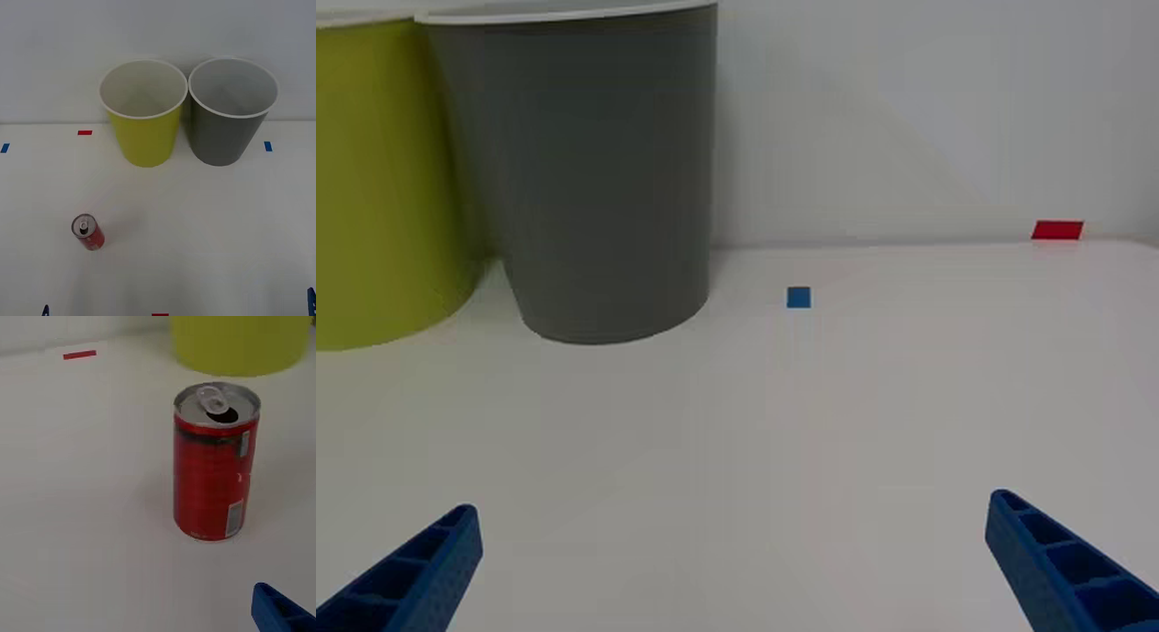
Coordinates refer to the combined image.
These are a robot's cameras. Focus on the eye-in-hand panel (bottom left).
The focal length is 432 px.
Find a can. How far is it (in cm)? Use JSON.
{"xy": [214, 462], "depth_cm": 26.4}
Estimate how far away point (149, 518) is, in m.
0.33
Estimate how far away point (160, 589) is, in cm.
27.7
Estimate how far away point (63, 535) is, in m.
0.33
